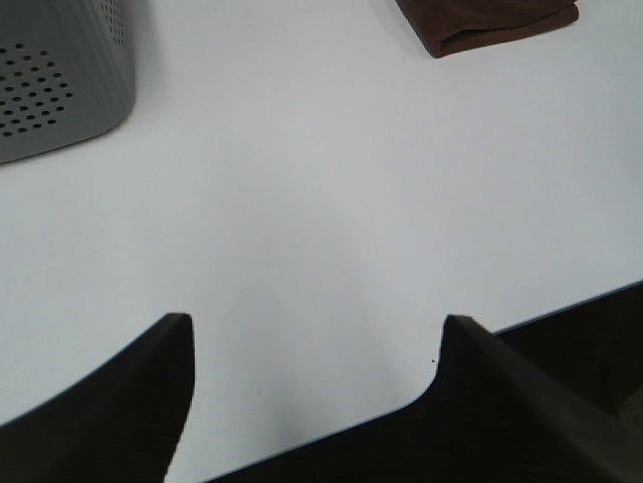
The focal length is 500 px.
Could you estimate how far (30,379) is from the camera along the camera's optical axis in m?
0.328

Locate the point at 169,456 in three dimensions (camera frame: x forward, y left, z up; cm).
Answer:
(10.7, 3.2, -4.5)

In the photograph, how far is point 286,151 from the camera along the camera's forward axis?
41.1 centimetres

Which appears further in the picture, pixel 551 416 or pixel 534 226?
pixel 534 226

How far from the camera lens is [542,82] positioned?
452mm

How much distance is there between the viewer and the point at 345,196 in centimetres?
39.4

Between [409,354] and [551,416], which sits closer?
[551,416]

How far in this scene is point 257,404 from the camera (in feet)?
1.070

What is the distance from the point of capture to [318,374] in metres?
0.336

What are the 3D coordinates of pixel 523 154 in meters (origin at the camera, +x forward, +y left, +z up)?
(0.418, -0.169, 0.073)

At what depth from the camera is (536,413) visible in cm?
7.9

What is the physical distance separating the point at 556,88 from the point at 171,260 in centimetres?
36.6

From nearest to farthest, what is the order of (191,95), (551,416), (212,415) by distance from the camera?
(551,416) < (212,415) < (191,95)

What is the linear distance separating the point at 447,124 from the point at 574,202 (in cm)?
11.9

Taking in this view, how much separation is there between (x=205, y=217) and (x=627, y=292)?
32.1 cm

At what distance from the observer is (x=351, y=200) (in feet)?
1.290

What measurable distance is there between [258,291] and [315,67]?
220 millimetres

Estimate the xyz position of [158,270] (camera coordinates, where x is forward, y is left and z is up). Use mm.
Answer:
(363, 118, -21)

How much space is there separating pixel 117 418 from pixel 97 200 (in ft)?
1.126

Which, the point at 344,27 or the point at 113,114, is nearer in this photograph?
the point at 113,114

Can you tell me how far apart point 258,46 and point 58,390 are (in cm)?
32.6

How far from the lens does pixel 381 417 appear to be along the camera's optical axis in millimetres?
327

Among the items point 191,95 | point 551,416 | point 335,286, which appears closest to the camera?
point 551,416
